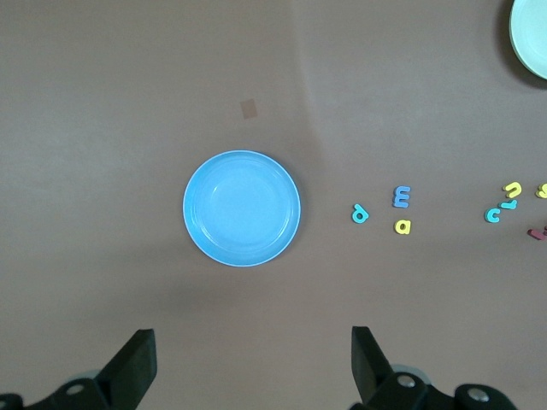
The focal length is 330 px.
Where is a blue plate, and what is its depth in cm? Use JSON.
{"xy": [241, 208], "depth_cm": 57.5}
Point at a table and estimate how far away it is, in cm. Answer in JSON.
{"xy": [102, 85], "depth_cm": 55.7}
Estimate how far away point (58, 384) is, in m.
0.627
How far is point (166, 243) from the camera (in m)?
0.589
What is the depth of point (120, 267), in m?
0.596
